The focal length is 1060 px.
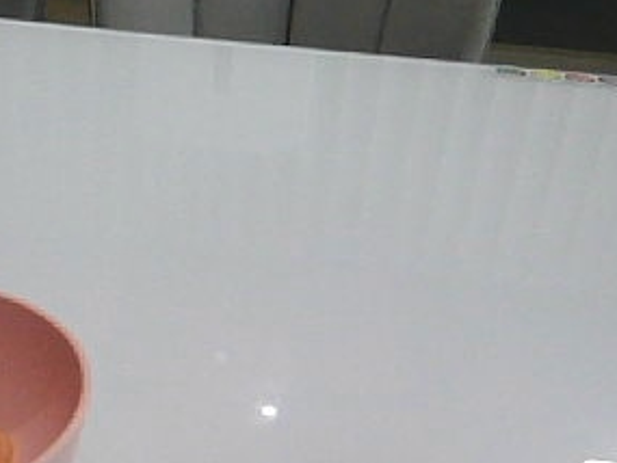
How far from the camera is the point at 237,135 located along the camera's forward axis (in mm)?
716

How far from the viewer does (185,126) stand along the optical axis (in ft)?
2.37

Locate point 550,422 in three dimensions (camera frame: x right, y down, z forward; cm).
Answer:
(10.2, 8.1, 45.9)

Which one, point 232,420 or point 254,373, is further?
point 254,373

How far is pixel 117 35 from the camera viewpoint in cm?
89.0

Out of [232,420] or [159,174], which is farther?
[159,174]

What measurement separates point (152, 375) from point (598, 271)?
270mm

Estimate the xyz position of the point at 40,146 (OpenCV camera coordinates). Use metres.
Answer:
(-0.169, -0.054, 0.662)

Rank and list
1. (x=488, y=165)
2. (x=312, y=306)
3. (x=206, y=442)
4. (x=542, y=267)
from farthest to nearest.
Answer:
(x=488, y=165)
(x=542, y=267)
(x=312, y=306)
(x=206, y=442)

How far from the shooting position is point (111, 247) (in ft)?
1.81

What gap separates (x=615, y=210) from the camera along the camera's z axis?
675 mm

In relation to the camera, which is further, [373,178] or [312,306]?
[373,178]

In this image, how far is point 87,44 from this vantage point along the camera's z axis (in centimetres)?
86.2

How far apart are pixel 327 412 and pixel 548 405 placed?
9.9cm

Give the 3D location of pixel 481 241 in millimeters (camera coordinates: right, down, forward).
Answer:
(97, 6, 613)

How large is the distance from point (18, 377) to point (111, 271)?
0.15m

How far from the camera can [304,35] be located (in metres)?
1.35

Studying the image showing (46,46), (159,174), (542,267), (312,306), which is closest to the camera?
(312,306)

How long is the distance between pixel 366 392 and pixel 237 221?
16.9 cm

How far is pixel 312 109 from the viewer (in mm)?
781

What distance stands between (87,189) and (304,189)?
13.1cm

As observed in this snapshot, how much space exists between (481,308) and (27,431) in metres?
0.25

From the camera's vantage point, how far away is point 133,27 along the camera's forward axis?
1254mm
